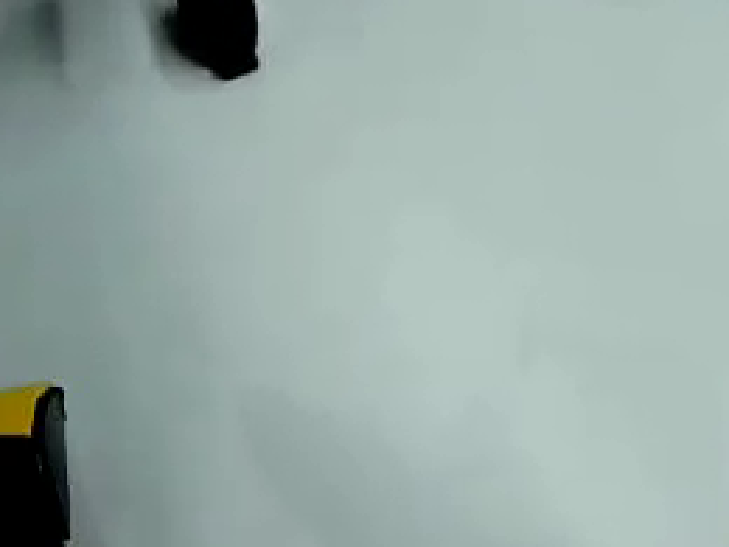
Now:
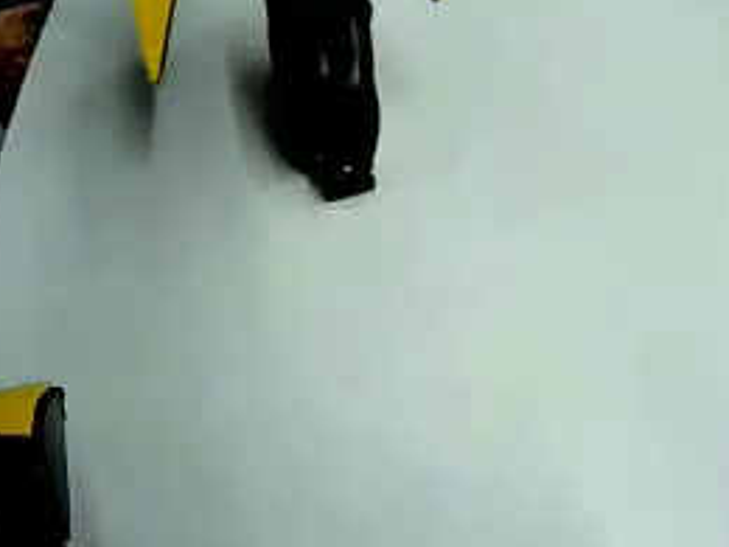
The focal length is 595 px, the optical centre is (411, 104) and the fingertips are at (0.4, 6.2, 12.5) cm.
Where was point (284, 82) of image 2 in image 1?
[185, 7]
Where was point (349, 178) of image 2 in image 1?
[238, 63]
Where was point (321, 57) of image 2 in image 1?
out of view
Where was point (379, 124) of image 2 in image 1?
[257, 19]
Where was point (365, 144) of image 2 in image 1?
[248, 36]
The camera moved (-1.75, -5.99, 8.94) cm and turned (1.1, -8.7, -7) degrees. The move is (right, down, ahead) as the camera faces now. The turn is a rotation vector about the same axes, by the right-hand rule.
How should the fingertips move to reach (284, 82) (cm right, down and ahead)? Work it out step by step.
Same point in image 1: (185, 7)
Lens distortion: too large to triangulate
Depth by eye ≈ 26.1 cm
Right of the camera = (x - centre x) × depth / focal length = (284 - 411) × 26.1 / 595 = -5.6 cm
Down from the camera = (y - centre y) × depth / focal length = (82 - 104) × 26.1 / 595 = -1.0 cm
Offset = (right, down, depth) - fingertips = (-5.6, -1.0, 26.1) - (0.4, 6.2, 12.5) = (-6.0, -7.2, 13.6) cm
Between the fingers? no
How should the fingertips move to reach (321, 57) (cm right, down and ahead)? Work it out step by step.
Same point in image 1: out of view, so can't triangulate
Depth by eye ≈ 25.0 cm
Right of the camera = (x - centre x) × depth / focal length = (321 - 411) × 25.0 / 595 = -3.8 cm
Down from the camera = (y - centre y) × depth / focal length = (57 - 104) × 25.0 / 595 = -2.0 cm
Offset = (right, down, depth) - fingertips = (-3.8, -2.0, 25.0) - (0.4, 6.2, 12.5) = (-4.2, -8.2, 12.5) cm
Between the fingers? no
